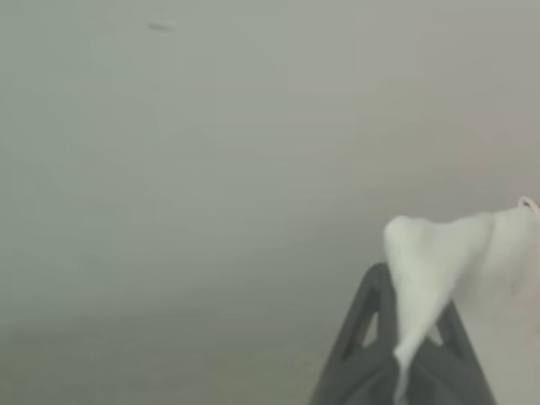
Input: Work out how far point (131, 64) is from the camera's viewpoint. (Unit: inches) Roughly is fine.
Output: 17 inches
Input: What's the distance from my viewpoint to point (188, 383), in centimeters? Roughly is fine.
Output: 34 centimeters
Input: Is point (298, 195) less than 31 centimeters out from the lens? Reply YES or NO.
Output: NO
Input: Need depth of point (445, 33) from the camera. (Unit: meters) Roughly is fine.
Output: 0.39 meters
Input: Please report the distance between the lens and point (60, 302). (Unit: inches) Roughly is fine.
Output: 20 inches
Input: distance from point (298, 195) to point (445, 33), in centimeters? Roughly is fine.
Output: 18 centimeters
